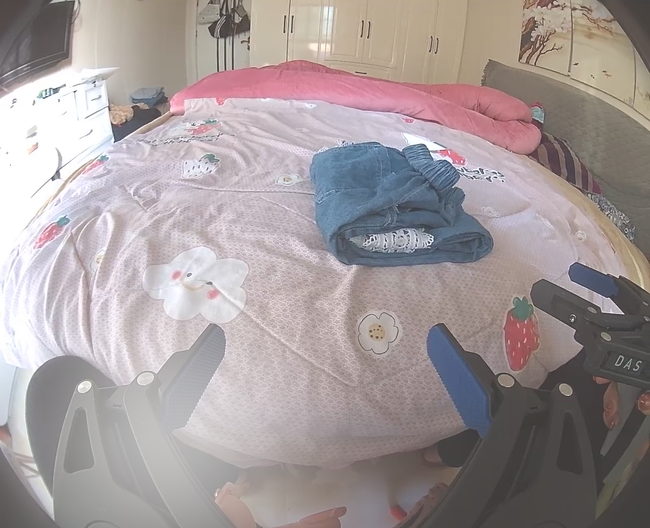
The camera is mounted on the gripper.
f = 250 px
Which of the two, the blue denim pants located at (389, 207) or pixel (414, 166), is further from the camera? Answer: pixel (414, 166)
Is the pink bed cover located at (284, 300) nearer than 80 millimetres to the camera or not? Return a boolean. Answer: false
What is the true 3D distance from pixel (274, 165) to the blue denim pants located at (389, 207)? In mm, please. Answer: 226 millimetres
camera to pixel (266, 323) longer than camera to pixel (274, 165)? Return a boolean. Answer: false
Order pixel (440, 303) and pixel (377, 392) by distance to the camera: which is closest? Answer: pixel (377, 392)
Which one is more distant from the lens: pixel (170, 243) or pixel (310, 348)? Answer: pixel (170, 243)
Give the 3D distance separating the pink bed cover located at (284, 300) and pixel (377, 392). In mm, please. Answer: 95 millimetres
